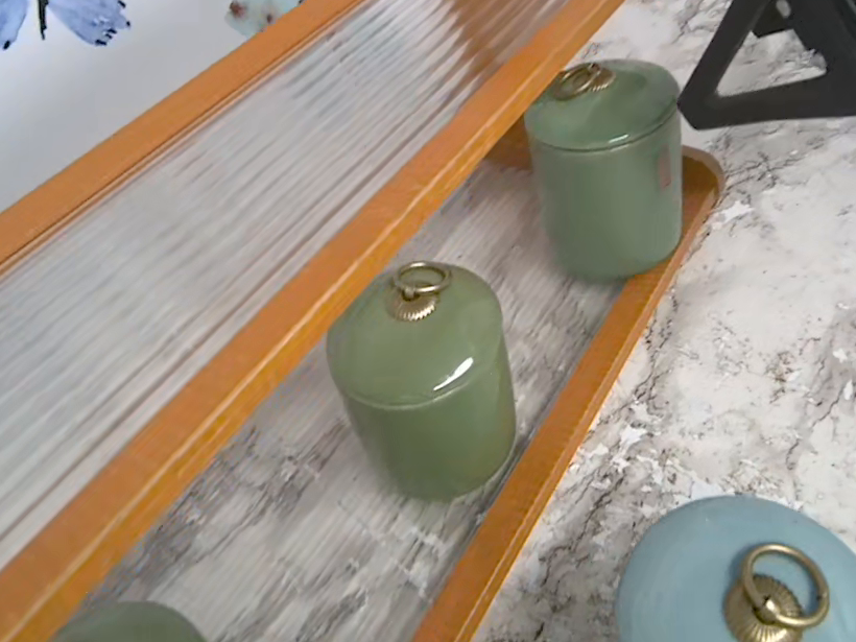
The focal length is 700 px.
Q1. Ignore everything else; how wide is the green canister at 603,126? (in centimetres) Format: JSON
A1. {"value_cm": 7.4}

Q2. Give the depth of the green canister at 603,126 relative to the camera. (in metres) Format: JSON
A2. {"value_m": 0.336}

